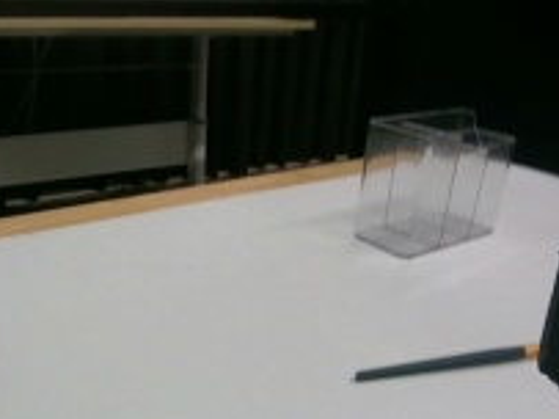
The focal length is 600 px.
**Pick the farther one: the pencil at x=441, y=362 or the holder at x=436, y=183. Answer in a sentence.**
The holder is the farther one.

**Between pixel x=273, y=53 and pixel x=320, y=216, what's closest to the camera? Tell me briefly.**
Pixel x=320, y=216, I think.

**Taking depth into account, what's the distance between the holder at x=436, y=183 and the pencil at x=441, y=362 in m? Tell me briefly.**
Roughly 0.18 meters in a straight line.

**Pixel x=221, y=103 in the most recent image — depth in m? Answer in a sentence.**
The depth is 2.69 meters.

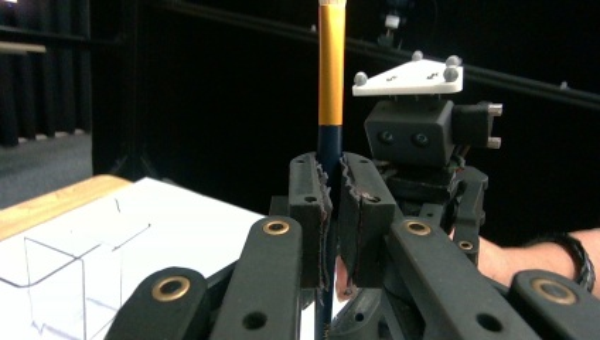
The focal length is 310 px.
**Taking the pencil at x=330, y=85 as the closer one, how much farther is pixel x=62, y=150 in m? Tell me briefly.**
Estimated 1.98 meters.

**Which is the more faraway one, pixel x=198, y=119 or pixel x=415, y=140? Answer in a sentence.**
It's pixel x=198, y=119.

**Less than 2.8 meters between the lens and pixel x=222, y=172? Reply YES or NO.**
YES.

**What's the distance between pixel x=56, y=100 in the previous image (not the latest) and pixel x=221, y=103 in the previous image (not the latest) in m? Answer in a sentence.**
My estimate is 0.83 meters.

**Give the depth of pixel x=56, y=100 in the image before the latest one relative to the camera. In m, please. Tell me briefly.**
Approximately 2.05 meters.

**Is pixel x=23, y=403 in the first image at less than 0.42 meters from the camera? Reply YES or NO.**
YES.

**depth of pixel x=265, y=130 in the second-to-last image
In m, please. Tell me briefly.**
Maybe 2.88 meters.

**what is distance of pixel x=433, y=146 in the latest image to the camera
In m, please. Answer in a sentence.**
That's 0.16 meters.

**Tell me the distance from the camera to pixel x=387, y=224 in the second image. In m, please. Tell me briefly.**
Estimated at 0.08 meters.

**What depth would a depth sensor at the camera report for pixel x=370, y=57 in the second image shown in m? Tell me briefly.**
About 1.03 meters.

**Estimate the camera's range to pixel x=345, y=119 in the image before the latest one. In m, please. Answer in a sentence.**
The depth is 3.11 meters.

